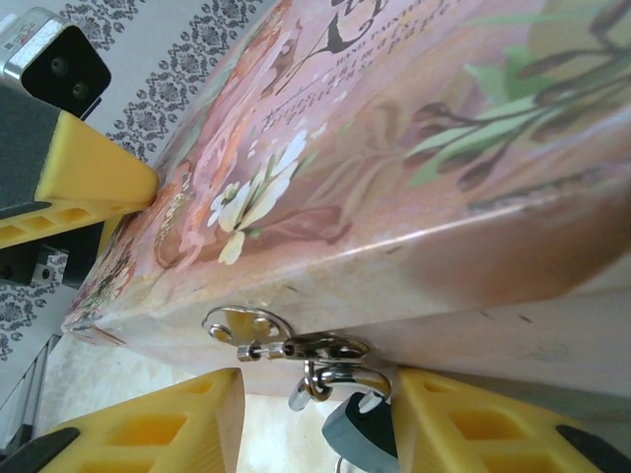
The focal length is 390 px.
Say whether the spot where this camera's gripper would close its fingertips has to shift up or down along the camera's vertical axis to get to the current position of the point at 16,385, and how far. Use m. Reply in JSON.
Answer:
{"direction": "down", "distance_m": 0.190}

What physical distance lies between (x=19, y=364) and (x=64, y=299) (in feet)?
0.383

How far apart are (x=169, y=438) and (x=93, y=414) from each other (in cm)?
1.4

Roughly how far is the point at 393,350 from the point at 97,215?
0.119 meters

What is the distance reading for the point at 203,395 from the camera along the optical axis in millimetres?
76

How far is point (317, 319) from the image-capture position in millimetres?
68

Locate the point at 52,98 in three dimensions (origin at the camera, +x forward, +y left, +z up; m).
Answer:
(0.199, 0.137, 0.074)

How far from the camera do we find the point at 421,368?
87 mm

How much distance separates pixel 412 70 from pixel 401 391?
6.4cm

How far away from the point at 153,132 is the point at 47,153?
54.6cm

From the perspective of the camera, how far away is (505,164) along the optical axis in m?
0.039

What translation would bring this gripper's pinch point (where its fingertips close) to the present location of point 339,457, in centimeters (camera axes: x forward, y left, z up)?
(3.8, -0.8, -3.9)

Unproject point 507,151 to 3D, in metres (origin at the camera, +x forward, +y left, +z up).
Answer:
(0.040, -0.020, 0.009)

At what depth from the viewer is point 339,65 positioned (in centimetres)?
8.7

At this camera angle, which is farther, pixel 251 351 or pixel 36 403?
pixel 36 403

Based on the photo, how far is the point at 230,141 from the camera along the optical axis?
119 millimetres

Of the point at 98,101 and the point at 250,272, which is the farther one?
the point at 98,101

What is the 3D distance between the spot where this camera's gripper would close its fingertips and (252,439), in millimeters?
94

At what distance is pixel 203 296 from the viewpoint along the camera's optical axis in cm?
7.5

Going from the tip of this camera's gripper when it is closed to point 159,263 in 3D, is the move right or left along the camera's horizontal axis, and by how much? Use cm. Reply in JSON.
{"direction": "left", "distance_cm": 4.3}

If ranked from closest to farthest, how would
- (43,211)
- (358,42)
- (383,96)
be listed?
1. (383,96)
2. (358,42)
3. (43,211)

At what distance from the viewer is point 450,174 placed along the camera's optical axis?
44 millimetres

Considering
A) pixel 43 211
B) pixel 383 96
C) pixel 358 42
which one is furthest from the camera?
pixel 43 211

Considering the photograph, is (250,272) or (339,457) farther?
(339,457)

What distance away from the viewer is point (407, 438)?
80mm

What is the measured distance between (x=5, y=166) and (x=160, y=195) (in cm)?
4.9

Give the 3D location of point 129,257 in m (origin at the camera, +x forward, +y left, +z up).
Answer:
(0.131, 0.063, -0.006)
